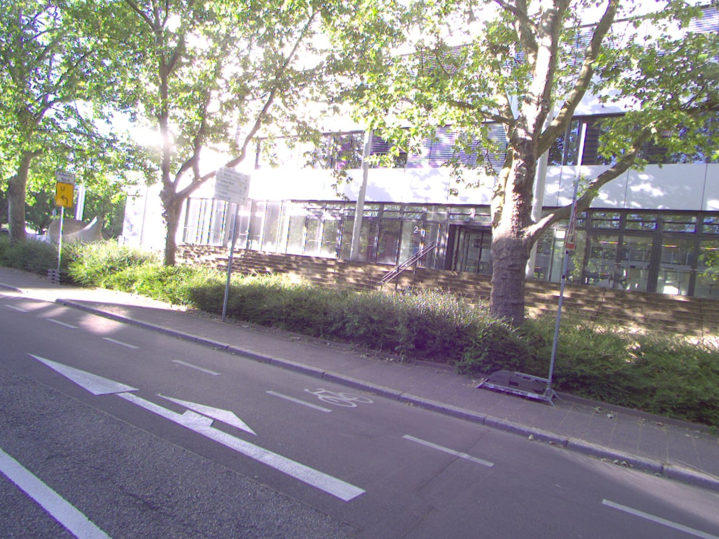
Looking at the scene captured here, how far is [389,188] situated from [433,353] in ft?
53.4

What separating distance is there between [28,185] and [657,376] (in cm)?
2603

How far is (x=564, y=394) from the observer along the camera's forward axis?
7.37 meters

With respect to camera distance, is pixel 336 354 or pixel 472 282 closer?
pixel 336 354

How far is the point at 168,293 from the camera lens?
42.2 feet

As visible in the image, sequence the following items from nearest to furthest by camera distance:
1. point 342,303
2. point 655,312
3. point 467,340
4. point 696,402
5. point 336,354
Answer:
point 696,402
point 467,340
point 336,354
point 342,303
point 655,312

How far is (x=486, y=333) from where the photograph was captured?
8166 millimetres

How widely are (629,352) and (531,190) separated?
3.25 m

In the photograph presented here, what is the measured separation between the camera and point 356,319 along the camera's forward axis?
30.8ft

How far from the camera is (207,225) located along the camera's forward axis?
33.1m

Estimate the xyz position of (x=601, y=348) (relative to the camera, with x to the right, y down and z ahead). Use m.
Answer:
(4.08, 1.29, 7.82)

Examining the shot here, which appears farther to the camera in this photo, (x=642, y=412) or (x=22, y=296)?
(x=22, y=296)

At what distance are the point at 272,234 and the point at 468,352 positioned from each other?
1307 inches

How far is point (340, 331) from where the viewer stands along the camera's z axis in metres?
9.83

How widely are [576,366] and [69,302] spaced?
11.6 metres

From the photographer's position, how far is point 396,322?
9.27 metres

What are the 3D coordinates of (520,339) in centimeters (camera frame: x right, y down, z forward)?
(278, 115, 799)

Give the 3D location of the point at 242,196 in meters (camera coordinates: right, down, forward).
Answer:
(-2.83, -1.70, 11.37)

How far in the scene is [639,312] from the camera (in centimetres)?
1332

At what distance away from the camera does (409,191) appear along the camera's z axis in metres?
23.6

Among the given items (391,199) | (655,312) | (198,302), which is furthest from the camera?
(391,199)

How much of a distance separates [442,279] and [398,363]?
9024 millimetres

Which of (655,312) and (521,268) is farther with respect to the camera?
(655,312)
